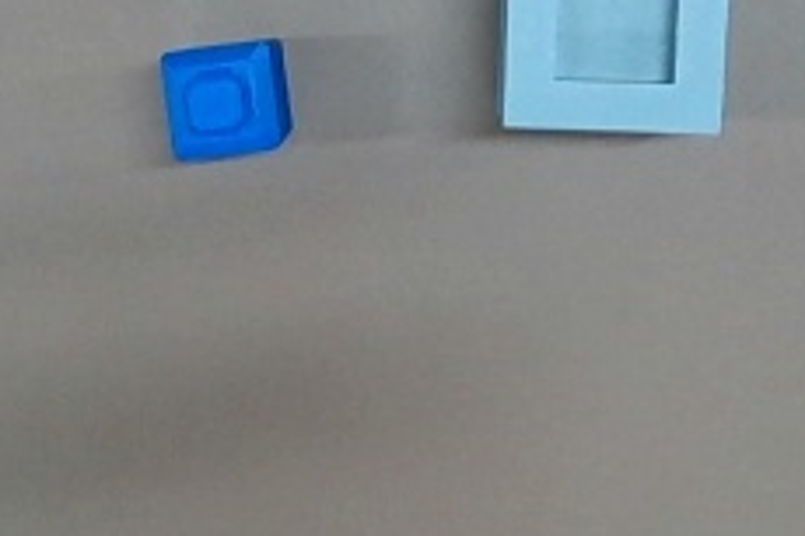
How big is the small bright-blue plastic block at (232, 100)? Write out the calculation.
Actual size ≈ 4.7 cm
Endpoints: (169, 108), (284, 94)
Size in pixels = √((284 − 169)² + (108 − 94)²) = 116 px
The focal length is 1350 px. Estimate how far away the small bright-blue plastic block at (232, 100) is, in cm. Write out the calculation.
Distance from the camera = focal length × actual size ÷ size in pixels = 1350 × 4.7 ÷ 116 = 54.7 cm
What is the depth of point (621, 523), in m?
0.661
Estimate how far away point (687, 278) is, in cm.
64.5
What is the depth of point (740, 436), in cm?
65.5
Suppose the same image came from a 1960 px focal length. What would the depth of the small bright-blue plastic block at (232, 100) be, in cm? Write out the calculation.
Distance from the camera = focal length × actual size ÷ size in pixels = 1960 × 4.7 ÷ 116 = 79.4 cm
